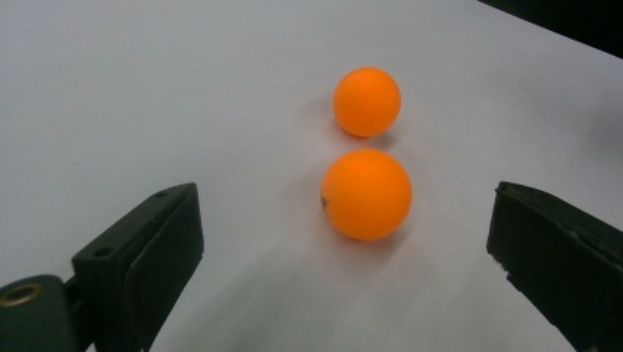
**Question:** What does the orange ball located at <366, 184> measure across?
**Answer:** 37 mm

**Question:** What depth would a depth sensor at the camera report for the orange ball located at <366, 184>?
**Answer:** 126 mm

